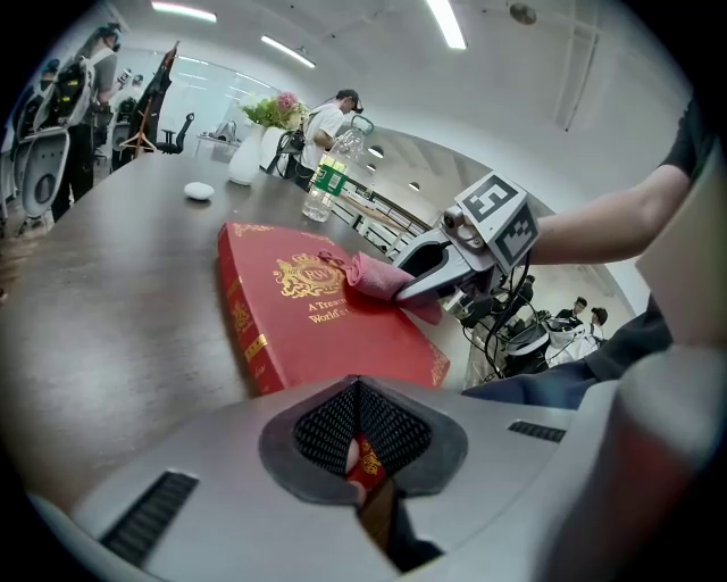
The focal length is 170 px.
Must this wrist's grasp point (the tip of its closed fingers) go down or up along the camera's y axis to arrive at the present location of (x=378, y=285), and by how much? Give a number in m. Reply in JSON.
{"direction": "up", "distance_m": 0.059}

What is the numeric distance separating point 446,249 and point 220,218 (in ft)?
1.235

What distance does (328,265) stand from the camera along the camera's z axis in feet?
0.713

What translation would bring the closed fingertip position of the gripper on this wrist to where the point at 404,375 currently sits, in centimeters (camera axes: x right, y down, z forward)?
(3.2, 2.3, 3.2)

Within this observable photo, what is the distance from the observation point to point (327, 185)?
43.9 centimetres

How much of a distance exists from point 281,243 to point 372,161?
5.230m

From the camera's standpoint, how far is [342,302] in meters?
0.175

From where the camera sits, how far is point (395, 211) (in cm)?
294.8

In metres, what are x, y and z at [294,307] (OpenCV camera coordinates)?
(-0.054, 0.014, 0.136)

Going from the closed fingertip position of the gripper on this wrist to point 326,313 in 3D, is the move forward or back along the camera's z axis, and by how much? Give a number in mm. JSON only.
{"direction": "forward", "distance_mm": 41}

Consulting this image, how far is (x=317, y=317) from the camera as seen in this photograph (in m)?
0.141

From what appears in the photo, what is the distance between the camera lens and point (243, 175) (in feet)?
1.390

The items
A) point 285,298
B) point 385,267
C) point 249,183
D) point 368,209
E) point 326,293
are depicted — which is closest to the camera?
point 285,298

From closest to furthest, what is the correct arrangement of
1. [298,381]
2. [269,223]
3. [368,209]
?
1. [298,381]
2. [269,223]
3. [368,209]

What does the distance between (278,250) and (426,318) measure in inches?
8.22

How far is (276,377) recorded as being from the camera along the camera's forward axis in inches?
3.41

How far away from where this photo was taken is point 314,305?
150mm

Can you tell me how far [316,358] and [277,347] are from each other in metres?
0.027

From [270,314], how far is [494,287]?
0.238m

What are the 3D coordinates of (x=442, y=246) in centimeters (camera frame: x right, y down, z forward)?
(10.8, -5.9, 20.9)

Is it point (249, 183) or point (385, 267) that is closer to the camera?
point (385, 267)

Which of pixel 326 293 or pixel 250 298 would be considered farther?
pixel 326 293

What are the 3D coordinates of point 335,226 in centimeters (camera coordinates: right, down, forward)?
(-8.4, -21.8, 55.8)

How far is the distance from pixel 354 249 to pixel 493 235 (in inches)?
14.83

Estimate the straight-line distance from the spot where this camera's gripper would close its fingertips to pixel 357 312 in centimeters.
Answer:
7.3

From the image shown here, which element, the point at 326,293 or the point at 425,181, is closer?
the point at 326,293

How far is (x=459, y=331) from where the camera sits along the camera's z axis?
436 millimetres
